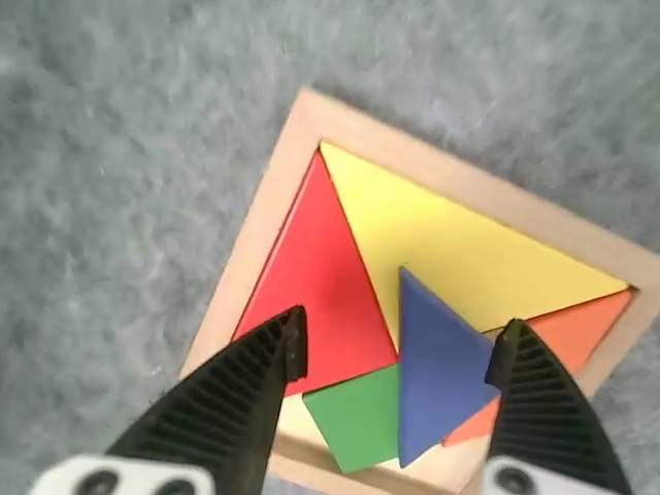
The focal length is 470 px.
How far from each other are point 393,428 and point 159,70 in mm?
133

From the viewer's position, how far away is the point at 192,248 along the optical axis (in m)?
0.14

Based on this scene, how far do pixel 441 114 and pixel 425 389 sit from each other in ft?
0.27

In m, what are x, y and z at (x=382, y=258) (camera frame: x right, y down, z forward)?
(0.016, 0.004, 0.135)

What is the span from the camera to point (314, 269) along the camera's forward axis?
137mm

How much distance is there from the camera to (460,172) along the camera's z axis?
0.13 m

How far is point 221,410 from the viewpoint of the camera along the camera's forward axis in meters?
0.09

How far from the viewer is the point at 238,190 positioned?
0.14 m

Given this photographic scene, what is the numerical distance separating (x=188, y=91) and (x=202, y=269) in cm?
5.3

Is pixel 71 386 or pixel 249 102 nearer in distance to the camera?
pixel 249 102

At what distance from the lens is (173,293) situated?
14.9 centimetres

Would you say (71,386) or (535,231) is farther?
(71,386)

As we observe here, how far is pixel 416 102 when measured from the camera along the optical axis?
12.8 cm

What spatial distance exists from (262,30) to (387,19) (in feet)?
0.10

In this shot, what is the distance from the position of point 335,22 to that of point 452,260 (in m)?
0.07

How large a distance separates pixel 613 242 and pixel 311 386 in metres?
0.10

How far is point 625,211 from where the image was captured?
0.14 meters

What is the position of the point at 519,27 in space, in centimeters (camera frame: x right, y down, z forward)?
(5.0, -5.6, 12.2)

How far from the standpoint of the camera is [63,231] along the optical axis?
0.14 m

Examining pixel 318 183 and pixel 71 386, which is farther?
pixel 71 386

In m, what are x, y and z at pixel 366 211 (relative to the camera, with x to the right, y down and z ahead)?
(0.011, -0.009, 0.130)
